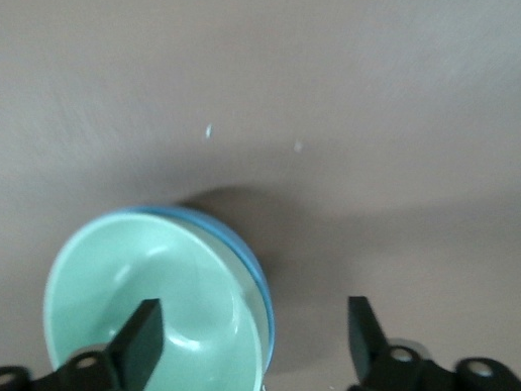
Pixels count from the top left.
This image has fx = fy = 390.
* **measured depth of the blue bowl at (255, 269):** 8.1 inches
